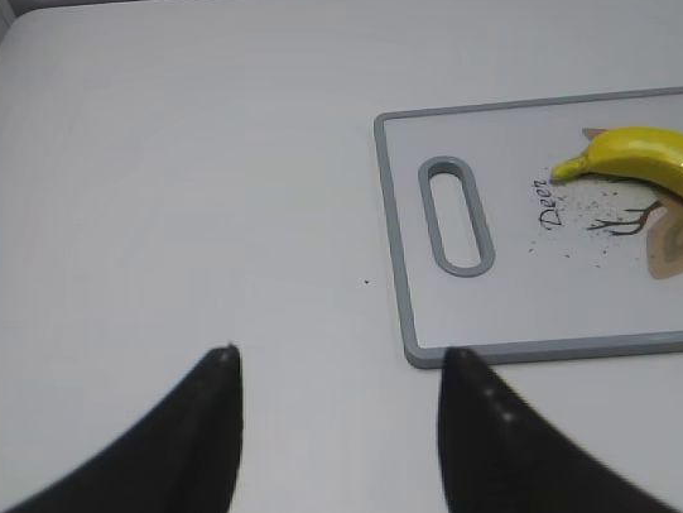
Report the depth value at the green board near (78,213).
No green board in view, so I can't say.

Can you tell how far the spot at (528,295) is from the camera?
0.39 m

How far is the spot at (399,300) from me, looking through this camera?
0.40 m

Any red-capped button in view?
nope

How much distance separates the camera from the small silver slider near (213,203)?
This photo doesn't show any small silver slider.

